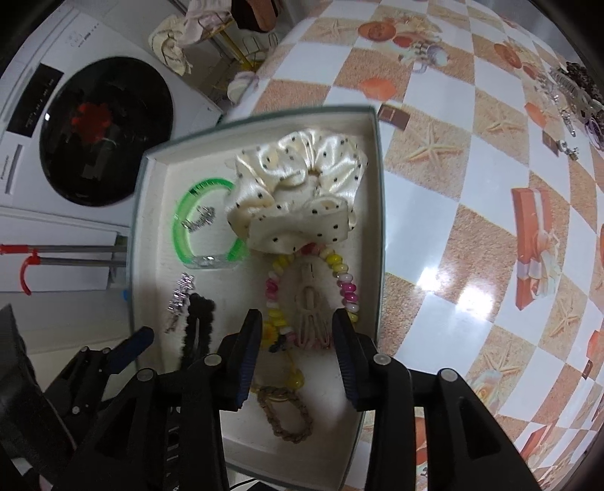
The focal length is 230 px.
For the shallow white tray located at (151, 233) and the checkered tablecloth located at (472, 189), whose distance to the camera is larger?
the shallow white tray
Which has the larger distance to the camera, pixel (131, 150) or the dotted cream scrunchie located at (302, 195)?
pixel (131, 150)
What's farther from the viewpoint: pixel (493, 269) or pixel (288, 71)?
pixel (288, 71)
